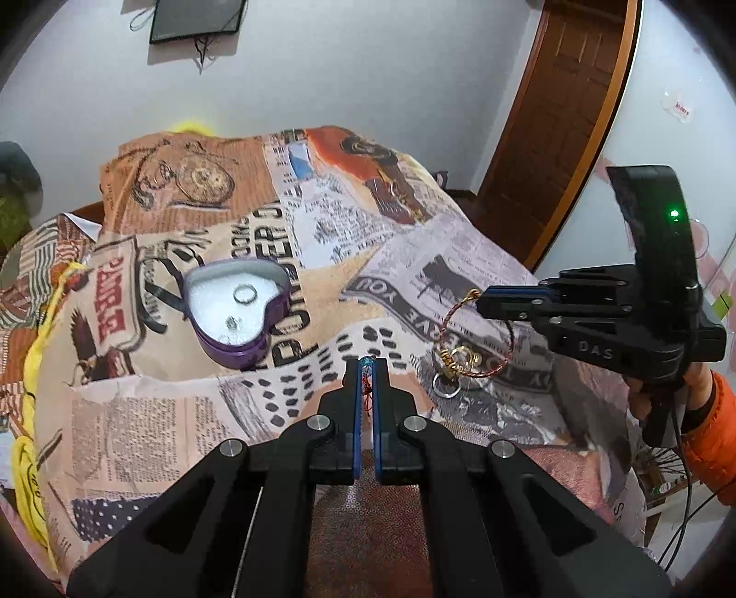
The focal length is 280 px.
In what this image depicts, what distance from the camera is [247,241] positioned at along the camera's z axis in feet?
1.01

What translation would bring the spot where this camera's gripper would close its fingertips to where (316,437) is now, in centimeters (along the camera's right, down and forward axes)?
(-1.5, 0.6, -5.7)

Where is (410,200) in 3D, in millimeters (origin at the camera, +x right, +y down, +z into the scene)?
(85, -198, 555)

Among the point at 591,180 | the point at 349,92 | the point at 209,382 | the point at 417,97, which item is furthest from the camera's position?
the point at 417,97

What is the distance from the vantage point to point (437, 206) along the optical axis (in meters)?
0.54

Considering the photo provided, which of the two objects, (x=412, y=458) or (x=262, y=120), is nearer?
(x=412, y=458)

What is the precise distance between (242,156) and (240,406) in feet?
2.05

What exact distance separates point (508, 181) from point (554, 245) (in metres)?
0.96

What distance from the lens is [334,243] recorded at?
0.33 m

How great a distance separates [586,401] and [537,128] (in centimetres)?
206.8

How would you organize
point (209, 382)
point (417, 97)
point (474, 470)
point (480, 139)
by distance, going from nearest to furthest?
1. point (474, 470)
2. point (209, 382)
3. point (417, 97)
4. point (480, 139)

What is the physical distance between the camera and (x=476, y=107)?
1587mm

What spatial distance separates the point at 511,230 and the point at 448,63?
1.29 m

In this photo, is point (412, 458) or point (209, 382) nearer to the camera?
point (412, 458)

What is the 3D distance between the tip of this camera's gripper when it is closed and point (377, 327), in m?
0.09

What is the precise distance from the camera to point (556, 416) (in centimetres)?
15.6

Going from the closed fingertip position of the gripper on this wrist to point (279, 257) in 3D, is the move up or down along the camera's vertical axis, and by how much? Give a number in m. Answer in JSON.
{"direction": "up", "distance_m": 0.078}

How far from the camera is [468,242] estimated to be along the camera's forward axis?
0.41 metres

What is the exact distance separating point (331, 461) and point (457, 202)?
2323mm

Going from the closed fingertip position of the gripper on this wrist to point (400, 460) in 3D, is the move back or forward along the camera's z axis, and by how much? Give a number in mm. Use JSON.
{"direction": "back", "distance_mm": 63}

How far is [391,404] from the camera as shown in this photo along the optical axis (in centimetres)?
9.1

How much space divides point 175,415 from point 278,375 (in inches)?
3.57

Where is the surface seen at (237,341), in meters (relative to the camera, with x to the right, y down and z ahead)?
(-0.099, 0.034, 0.197)

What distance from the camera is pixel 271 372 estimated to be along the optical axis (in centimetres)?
21.4

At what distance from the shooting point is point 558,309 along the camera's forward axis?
0.14m

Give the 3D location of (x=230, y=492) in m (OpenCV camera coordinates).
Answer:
(-0.033, 0.047, 0.049)

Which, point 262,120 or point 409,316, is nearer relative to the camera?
point 409,316
